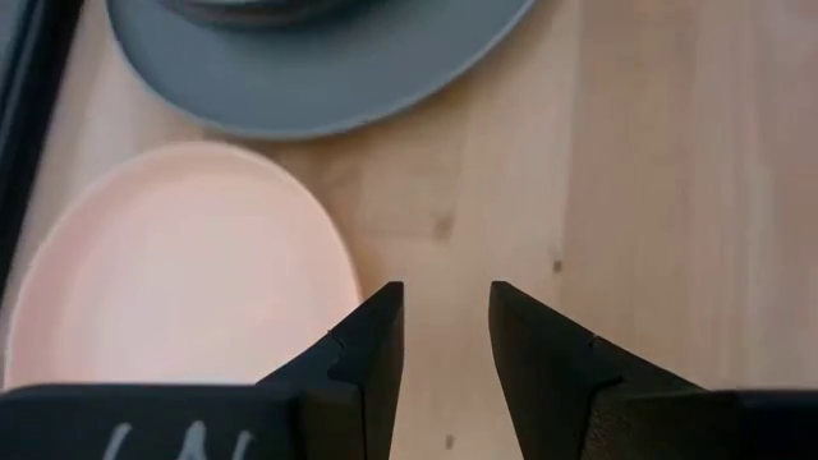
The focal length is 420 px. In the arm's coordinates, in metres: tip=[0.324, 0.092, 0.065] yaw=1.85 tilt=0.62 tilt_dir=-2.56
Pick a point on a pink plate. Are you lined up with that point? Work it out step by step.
Pink plate: at (168, 267)
Where the gripper would land if it went straight down: (472, 317)
Gap right in the image ~ -0.157 m
Gap up in the image ~ 0.027 m
Image right, in the arm's axes = (cos(yaw), sin(yaw)) = (cos(1.85), sin(1.85)) = (-0.276, 0.961)
Image up, in the arm's axes = (-sin(yaw), cos(yaw)) = (-0.961, -0.276)
Move = gap right * image right + gap up * image up = -0.157 * (-0.276, 0.961) + 0.027 * (-0.961, -0.276) = (0.017, -0.158) m
New position = tip + move = (0.324, 0.092) + (0.017, -0.158) = (0.341, -0.066) m
Length of the move = sqrt(0.017**2 + (-0.158)**2) = 0.159 m
Lined up (within 0.02 m)? 0.159 >= 0.02, so no
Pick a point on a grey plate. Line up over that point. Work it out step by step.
Grey plate: at (320, 77)
Where the gripper would land if it went straight down: (472, 317)
Gap right in the image ~ -0.069 m
Gap up in the image ~ 0.116 m
Image right, in the arm's axes = (cos(yaw), sin(yaw)) = (cos(1.85), sin(1.85)) = (-0.276, 0.961)
Image up, in the arm's axes = (-sin(yaw), cos(yaw)) = (-0.961, -0.276)
Move = gap right * image right + gap up * image up = -0.069 * (-0.276, 0.961) + 0.116 * (-0.961, -0.276) = (-0.092, -0.098) m
New position = tip + move = (0.324, 0.092) + (-0.092, -0.098) = (0.232, -0.006) m
Length of the move = sqrt((-0.092)**2 + (-0.098)**2) = 0.134 m
Lined up to begin with (within 0.02 m)? 0.134 >= 0.02, so no
